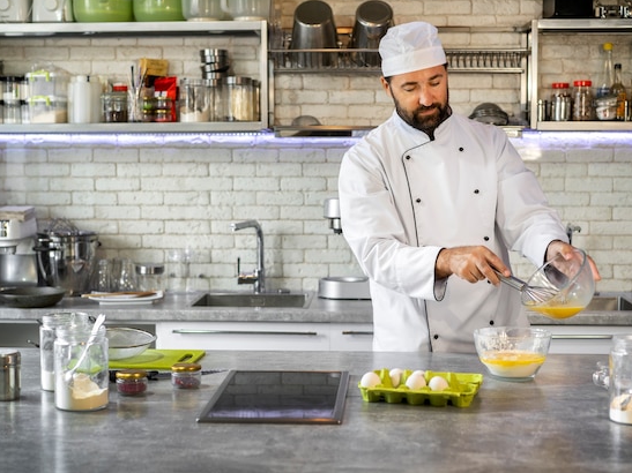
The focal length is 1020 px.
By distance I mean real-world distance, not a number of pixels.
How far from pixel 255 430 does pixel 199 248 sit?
3.32m

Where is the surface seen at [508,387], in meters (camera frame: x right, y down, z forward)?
(0.53, 0.42, 2.81)

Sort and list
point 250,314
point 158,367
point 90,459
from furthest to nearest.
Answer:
point 250,314
point 158,367
point 90,459

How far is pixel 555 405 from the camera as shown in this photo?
261 cm

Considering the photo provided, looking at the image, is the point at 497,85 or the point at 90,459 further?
the point at 497,85

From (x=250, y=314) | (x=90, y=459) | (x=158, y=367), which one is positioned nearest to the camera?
(x=90, y=459)

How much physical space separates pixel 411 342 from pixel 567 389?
0.97m

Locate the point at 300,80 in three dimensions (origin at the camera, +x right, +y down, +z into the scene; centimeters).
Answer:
(-8, -84, 547)

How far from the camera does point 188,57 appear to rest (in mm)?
5526

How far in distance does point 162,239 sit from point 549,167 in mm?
2147

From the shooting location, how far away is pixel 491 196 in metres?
3.79

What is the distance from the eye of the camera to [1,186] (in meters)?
5.68

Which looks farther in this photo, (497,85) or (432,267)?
(497,85)

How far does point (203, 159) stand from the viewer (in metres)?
5.59

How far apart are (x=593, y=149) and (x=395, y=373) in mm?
3157

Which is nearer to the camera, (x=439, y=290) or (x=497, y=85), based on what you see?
(x=439, y=290)

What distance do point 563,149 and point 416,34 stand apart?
194cm

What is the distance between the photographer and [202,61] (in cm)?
532

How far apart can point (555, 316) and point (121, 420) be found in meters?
1.24

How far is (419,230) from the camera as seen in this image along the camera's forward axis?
3.75 metres

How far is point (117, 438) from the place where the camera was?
2.33 metres

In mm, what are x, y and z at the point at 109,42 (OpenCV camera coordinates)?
(-1124, -1058, 5536)

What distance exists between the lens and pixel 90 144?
5.62 metres
